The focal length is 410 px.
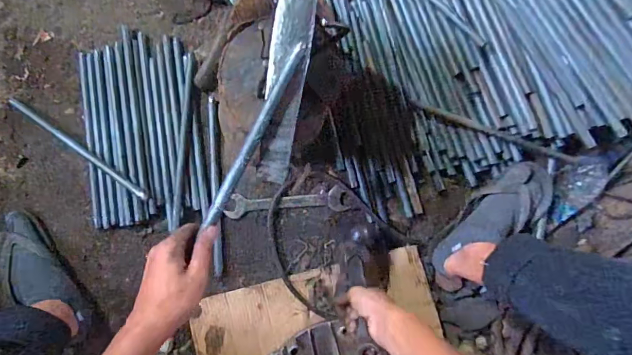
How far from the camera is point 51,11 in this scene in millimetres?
734

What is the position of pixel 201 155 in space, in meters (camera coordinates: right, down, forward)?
(-0.218, -0.041, 0.751)

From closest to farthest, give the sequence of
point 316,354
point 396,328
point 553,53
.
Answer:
point 396,328
point 316,354
point 553,53

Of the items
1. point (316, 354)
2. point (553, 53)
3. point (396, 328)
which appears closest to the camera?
point (396, 328)

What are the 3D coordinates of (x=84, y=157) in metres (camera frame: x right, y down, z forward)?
(-0.422, -0.036, 0.701)

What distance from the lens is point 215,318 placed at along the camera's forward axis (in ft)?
2.41

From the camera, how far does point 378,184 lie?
79.5 cm

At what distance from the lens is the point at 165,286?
38.5cm

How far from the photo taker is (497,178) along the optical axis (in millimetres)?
810

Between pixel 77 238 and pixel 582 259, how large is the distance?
3.095 ft

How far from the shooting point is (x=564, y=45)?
76.6 centimetres

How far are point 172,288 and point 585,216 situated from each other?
0.81 m

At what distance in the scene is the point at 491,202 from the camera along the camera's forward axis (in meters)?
0.77

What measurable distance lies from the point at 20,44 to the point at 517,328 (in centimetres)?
107.4

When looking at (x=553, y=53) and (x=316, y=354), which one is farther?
(x=553, y=53)

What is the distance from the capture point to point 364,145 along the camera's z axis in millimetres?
788

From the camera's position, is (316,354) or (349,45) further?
(349,45)

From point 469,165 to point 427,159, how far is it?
0.260 feet

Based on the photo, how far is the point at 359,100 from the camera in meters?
0.79

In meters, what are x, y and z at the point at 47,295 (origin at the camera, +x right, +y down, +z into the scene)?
(-0.463, 0.204, 0.659)

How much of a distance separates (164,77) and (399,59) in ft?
1.47

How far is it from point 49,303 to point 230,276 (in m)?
0.29
